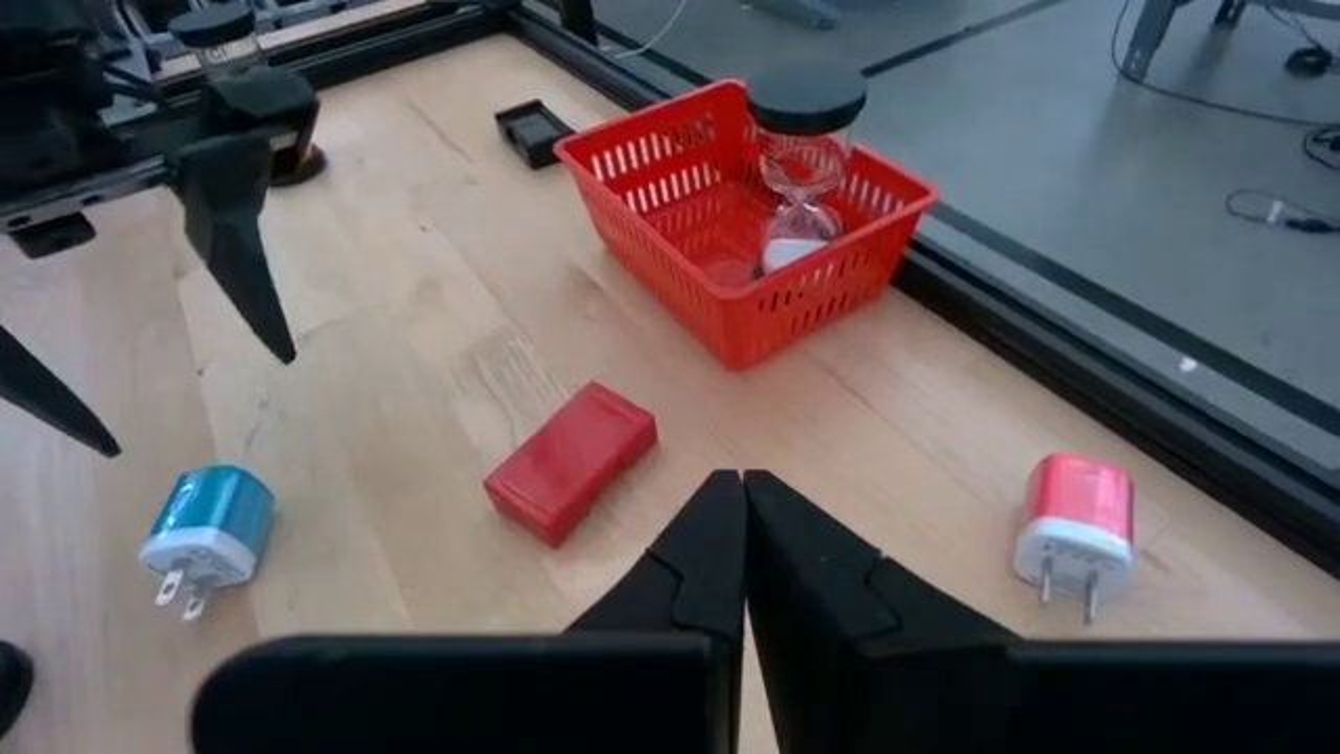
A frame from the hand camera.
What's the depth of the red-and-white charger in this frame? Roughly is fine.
About 0.20 m.
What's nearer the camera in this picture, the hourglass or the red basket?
The hourglass.
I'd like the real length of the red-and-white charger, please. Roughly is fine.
About 0.04 m.
